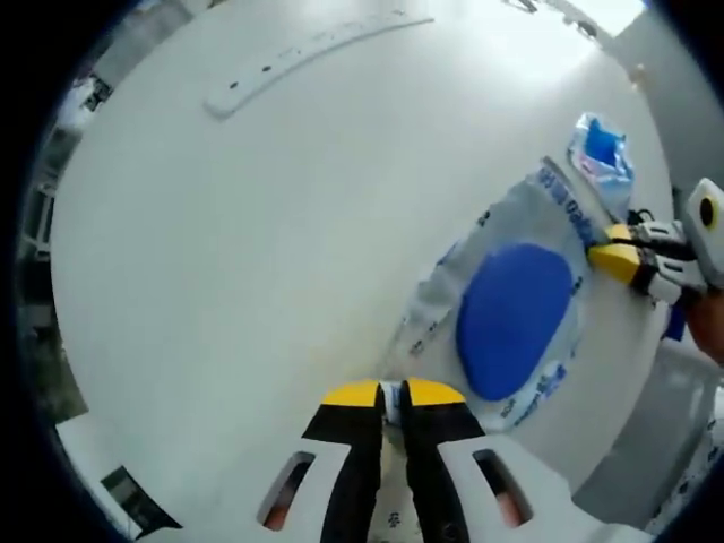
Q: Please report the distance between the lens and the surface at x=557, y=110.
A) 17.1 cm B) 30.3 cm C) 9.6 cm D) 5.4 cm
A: A) 17.1 cm
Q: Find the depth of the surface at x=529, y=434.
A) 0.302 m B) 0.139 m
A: B) 0.139 m
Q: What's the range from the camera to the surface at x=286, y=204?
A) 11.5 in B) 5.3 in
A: B) 5.3 in
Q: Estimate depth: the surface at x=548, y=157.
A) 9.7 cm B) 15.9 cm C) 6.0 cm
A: B) 15.9 cm
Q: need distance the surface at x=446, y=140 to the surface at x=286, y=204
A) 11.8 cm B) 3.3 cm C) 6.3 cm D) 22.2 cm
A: A) 11.8 cm
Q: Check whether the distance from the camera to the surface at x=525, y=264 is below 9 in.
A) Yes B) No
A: A) Yes
